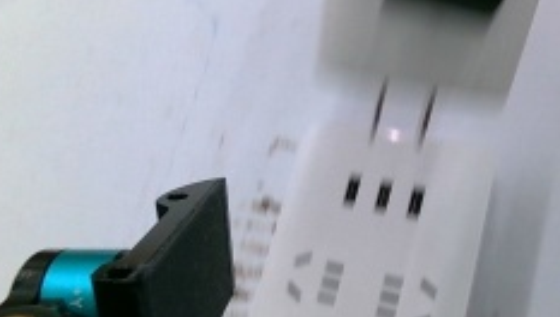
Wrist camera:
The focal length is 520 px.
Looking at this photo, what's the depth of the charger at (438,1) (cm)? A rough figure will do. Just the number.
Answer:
11
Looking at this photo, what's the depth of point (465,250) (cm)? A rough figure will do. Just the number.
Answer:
20
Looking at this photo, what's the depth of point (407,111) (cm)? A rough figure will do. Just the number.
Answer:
26
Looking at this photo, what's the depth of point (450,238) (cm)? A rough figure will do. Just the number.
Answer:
20
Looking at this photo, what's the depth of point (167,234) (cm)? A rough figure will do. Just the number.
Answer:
9
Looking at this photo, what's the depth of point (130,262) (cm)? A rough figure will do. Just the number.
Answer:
8
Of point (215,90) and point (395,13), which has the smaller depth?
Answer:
point (395,13)
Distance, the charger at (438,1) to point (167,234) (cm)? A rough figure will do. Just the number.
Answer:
7
